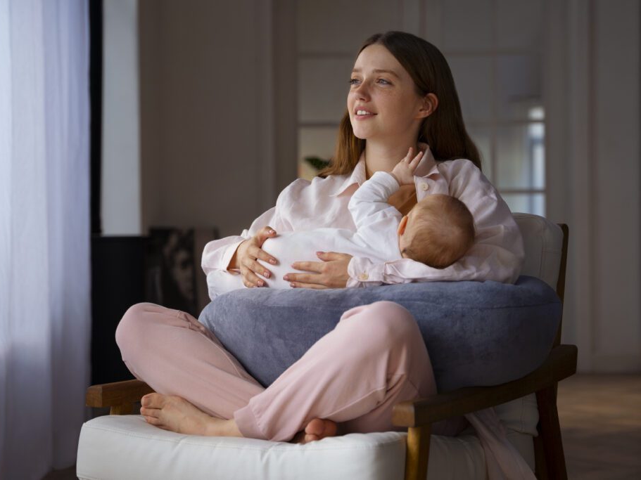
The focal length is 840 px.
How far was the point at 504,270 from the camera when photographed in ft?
5.70

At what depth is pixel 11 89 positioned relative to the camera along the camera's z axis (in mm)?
2798

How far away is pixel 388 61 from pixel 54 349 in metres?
1.74

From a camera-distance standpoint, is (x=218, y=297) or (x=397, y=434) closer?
(x=397, y=434)

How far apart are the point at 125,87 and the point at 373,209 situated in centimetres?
300

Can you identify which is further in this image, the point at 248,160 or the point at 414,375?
the point at 248,160

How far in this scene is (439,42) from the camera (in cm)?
552

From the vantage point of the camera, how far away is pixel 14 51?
2859mm

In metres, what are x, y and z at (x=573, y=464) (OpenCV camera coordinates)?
(0.93, 0.83, 3.09)

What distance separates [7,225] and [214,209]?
263 centimetres

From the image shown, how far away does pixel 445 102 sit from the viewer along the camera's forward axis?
7.53 feet

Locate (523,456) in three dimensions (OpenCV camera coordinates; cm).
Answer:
(46, 50, 192)

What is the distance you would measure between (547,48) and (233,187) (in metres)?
2.24

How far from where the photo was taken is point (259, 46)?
5340 millimetres

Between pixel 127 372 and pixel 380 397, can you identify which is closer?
pixel 380 397

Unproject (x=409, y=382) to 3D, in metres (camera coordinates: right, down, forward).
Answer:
(0.16, 0.26, 1.55)

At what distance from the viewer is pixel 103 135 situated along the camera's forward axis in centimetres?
447

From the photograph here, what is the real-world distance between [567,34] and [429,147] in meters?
3.56

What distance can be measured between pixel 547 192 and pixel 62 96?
3.40 meters

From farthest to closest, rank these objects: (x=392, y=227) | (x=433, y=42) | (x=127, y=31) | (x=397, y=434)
(x=433, y=42)
(x=127, y=31)
(x=392, y=227)
(x=397, y=434)

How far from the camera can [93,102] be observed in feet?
14.1

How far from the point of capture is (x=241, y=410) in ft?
5.34

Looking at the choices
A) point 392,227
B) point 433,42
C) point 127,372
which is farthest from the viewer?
point 433,42
